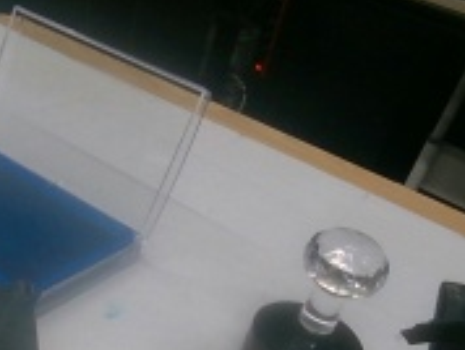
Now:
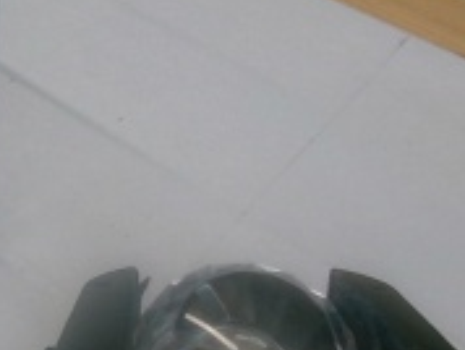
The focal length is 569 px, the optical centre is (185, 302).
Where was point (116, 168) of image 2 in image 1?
[214, 234]
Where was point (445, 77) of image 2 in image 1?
[395, 215]
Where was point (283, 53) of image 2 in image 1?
[298, 192]
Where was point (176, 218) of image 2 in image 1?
[256, 261]
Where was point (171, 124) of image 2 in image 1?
[241, 217]
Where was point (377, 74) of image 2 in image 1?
[355, 209]
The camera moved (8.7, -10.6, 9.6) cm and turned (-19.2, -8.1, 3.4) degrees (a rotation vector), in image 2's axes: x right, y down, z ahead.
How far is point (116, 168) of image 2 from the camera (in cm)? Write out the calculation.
Match in image 1: (214, 234)
Lens distortion: small
Without the rotation = (214, 234) rotated by (19.2, 8.1, -3.4) degrees = (293, 16)
Disparity in x = 293 - 116 = 177 px
Pixels from centre = 293 - 185 = 108 px
Depth = (focal length × move right - pixels from centre × move ahead) / disparity = (569 × 8.7 - 108 × 9.6) / 177 = (4950.3 - 1036.8) / 177 = 3913.5 / 177 = 22.1 cm
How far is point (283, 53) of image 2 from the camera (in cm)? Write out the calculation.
Match in image 1: (298, 192)
Lens distortion: small
Without the rotation = (298, 192) rotated by (19.2, 8.1, -3.4) degrees = (394, -50)
Disparity in x = 394 - 283 = 111 px
Pixels from centre = 394 - 185 = 209 px
Depth = (focal length × move right - pixels from centre × move ahead) / disparity = (569 × 8.7 - 209 × 9.6) / 111 = (4950.3 - 2006.4) / 111 = 2943.9 / 111 = 26.5 cm
